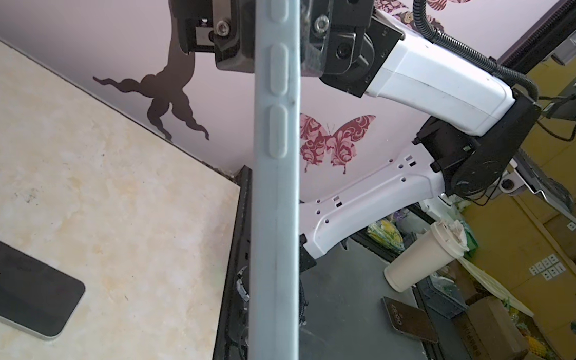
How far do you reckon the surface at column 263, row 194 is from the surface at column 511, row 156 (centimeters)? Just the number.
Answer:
42.8
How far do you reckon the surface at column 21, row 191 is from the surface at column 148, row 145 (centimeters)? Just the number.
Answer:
24.9
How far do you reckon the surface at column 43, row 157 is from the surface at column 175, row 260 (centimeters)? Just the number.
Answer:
23.5
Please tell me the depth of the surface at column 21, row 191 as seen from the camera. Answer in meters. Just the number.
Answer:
0.427
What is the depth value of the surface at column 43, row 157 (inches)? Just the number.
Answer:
18.9
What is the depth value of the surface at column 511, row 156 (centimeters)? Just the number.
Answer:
41.7
